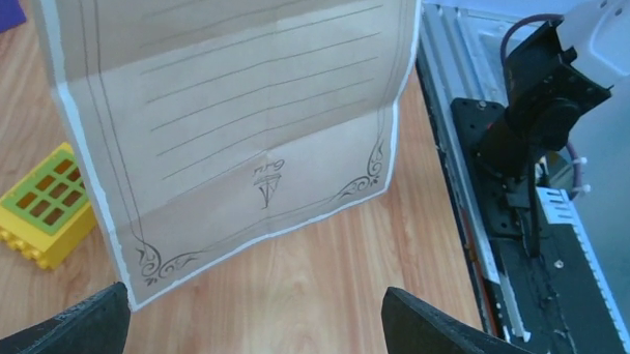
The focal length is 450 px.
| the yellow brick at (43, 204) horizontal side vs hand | left |
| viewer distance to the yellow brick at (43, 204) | 370 millimeters |
